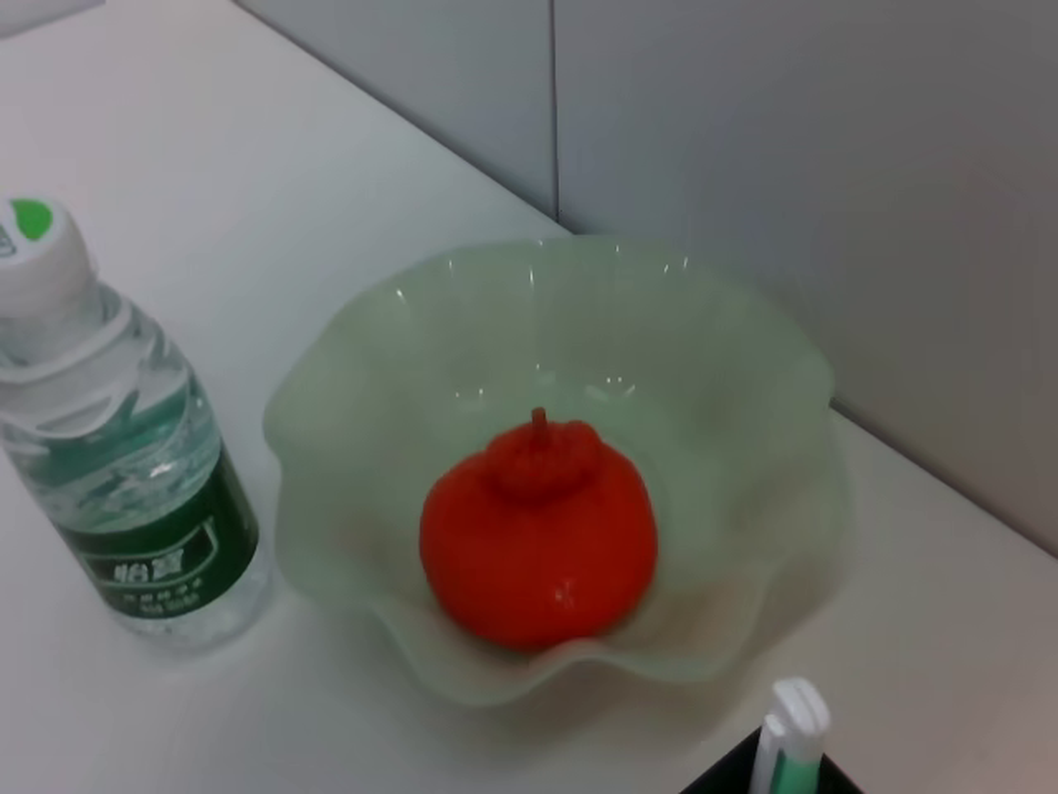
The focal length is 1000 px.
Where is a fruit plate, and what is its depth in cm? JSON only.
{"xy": [619, 334], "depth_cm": 44.1}
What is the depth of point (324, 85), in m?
0.641
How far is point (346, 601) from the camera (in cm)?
33.6
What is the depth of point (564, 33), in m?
0.457
